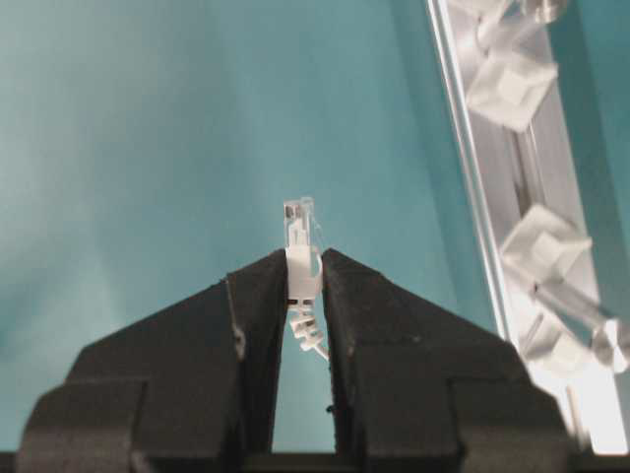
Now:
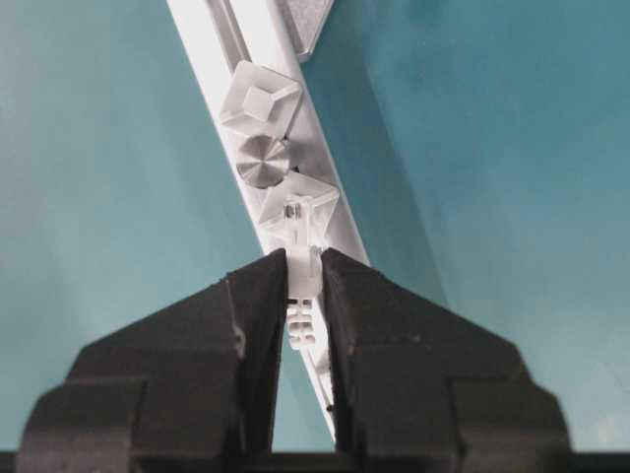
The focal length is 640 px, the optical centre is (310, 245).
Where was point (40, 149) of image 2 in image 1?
[242, 19]
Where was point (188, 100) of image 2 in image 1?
out of view
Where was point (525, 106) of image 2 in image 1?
out of view
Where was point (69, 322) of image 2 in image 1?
[245, 193]
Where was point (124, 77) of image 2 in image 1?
out of view
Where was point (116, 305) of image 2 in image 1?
[293, 181]
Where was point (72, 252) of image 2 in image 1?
[258, 124]
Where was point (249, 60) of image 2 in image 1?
out of view
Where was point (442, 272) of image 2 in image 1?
[621, 181]
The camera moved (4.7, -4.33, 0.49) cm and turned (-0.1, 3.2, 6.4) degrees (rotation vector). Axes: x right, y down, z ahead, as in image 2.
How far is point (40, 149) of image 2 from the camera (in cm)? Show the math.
Same point in image 1: (242, 19)
Lens distortion: small
With the camera's turn undone = (242, 19) rotated by (0.1, -3.2, -6.4) degrees = (180, 27)
Parallax in x = 180 - 40 = 140 px
Pixels from centre = 180 - 310 = -130 px
Depth = (focal length * move right - pixels from centre * move ahead) / parallax = (640 * 4.7 - (-130) * 0.49) / 140 = (3008 - (-63.7)) / 140 = 3071.7 / 140 = 21.9 cm
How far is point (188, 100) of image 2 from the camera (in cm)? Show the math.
Same point in image 1: out of view, so can't triangulate
Depth: about 21.6 cm
